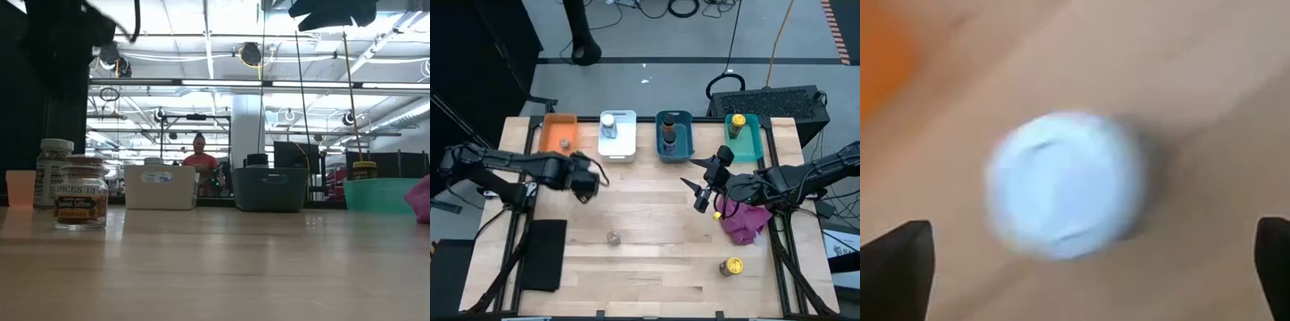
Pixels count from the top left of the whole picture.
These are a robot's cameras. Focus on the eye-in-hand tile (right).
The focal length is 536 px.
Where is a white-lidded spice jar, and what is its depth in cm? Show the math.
Pixel: (1065, 183)
Opposite edges: (1067, 111), (1067, 259)
Size in the image = 259 − 111 = 148 px
Actual size ≈ 4.6 cm
Depth = focal length × actual size ÷ size in the image = 536 × 4.6 ÷ 148 = 16.7 cm
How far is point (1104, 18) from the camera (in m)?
0.263
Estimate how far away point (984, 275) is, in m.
0.290
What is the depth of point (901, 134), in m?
0.301
